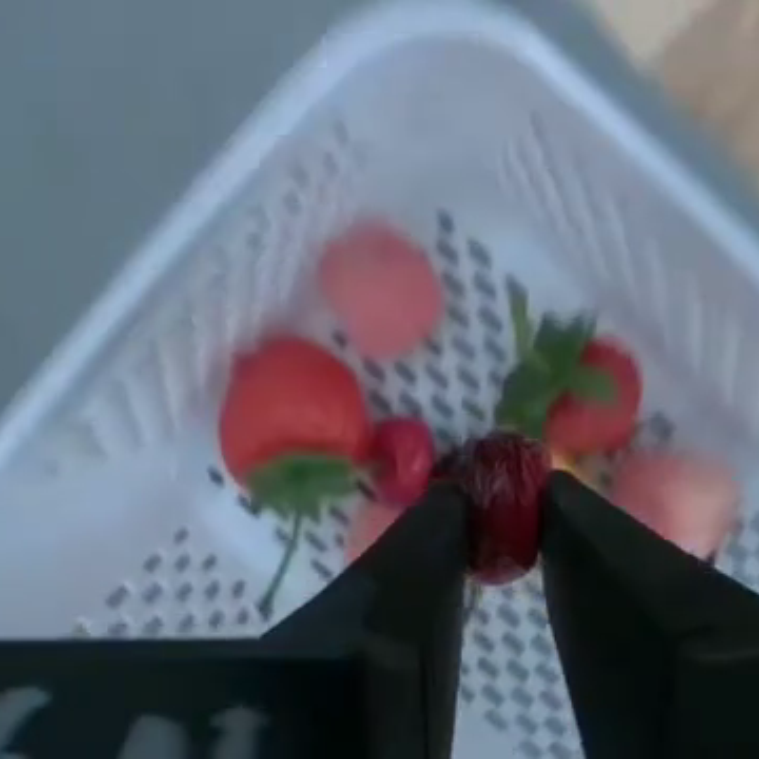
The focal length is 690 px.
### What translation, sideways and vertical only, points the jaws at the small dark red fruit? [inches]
0.0 inches left / 0.2 inches up

